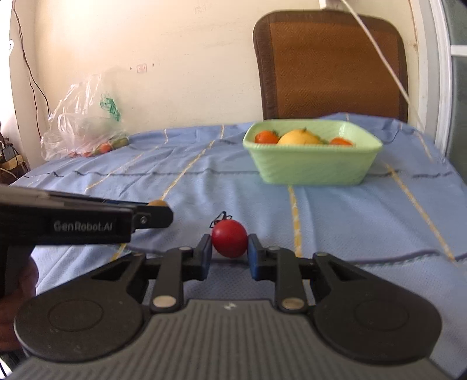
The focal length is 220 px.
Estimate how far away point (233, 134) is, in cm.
50.0
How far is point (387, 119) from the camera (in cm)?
40.8
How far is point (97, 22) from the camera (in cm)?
44.6
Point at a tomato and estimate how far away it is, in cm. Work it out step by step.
Location: (230, 238)
Edges: (215, 250), (241, 224)
Span in the image = sqrt((241 - 215)**2 + (250 - 224)**2) = 37 px
Actual span ~ 2.4 cm
Depth = focal length * actual span / span in the image = 220 * 2.4 / 37 = 14.3 cm
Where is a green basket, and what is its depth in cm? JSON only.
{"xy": [312, 164], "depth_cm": 22.4}
